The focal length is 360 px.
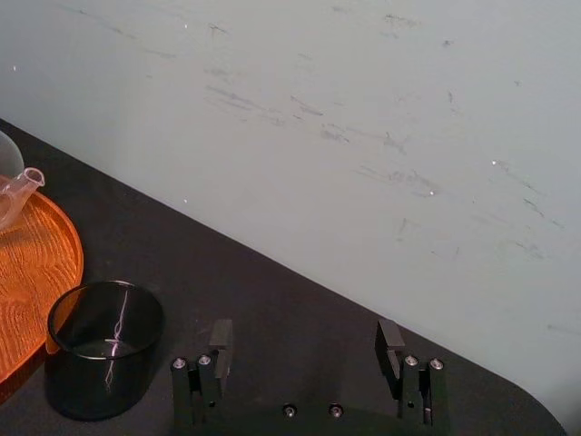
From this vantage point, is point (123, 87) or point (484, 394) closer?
point (484, 394)

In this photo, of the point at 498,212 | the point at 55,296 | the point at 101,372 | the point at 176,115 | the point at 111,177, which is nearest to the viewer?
the point at 101,372

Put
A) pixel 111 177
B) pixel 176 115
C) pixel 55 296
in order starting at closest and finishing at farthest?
pixel 55 296 → pixel 176 115 → pixel 111 177

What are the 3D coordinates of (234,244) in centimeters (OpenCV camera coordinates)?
(-7.1, 2.6, 44.0)

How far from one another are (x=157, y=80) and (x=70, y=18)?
131 millimetres

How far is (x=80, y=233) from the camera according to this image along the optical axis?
0.36 m

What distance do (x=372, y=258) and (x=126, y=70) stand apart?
0.36m

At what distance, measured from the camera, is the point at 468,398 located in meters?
0.35

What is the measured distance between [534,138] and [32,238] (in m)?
0.47

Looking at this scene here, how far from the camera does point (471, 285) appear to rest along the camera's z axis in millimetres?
385

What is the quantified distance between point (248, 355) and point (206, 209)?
0.680ft

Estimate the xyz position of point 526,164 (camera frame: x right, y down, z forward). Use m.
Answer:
(0.217, -0.055, 0.330)

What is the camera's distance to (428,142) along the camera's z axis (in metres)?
0.35

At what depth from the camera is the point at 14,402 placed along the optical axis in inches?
8.31

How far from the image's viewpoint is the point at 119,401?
0.22 meters

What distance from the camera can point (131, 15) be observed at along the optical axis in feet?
1.28

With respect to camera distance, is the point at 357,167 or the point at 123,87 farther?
the point at 123,87

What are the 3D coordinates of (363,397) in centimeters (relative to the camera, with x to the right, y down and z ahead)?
(6.1, 15.0, 30.6)

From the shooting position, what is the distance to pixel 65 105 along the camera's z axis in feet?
1.52

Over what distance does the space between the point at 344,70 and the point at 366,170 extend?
0.330 ft

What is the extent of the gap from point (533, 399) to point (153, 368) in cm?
39.9

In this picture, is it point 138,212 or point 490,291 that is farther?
point 138,212

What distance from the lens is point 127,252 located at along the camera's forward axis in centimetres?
36.0
